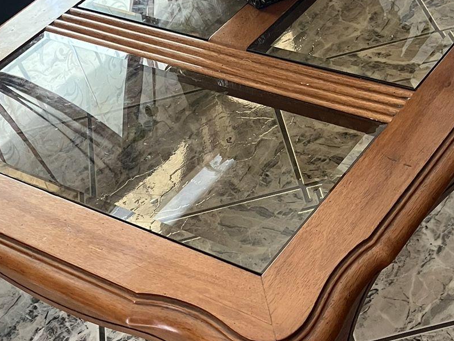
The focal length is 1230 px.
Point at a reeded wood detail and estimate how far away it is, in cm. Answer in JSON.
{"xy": [238, 68], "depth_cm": 158.6}
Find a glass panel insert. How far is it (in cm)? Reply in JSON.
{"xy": [148, 147], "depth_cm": 152.0}
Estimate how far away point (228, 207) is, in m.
1.41
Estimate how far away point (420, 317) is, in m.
1.81
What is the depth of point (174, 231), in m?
1.39
